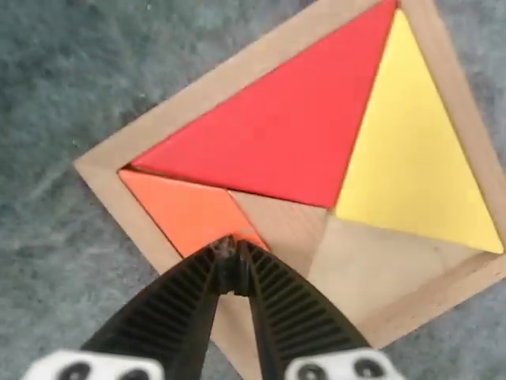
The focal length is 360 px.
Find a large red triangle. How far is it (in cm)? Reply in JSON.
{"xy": [277, 134], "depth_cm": 11.4}
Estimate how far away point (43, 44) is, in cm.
11.0
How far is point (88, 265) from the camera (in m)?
0.131
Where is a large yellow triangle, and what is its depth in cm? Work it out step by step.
Position in the image: (403, 158)
Edge pixels: (346, 175), (453, 129)
Apparent span = sqrt((453 - 346)^2 + (175 - 129)^2) = 116 px
Actual span: about 3.9 cm
Depth = focal length * actual span / apparent span = 360 * 3.9 / 116 = 12.1 cm
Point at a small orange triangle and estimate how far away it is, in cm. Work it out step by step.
Position in the image: (186, 210)
Edge pixels: (164, 233), (221, 189)
Apparent span = sqrt((221 - 164)^2 + (233 - 189)^2) = 72 px
Actual span: about 2.4 cm
Depth = focal length * actual span / apparent span = 360 * 2.4 / 72 = 12.0 cm
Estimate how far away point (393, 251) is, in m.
0.140
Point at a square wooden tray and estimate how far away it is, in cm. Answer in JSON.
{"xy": [111, 170], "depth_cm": 11.5}
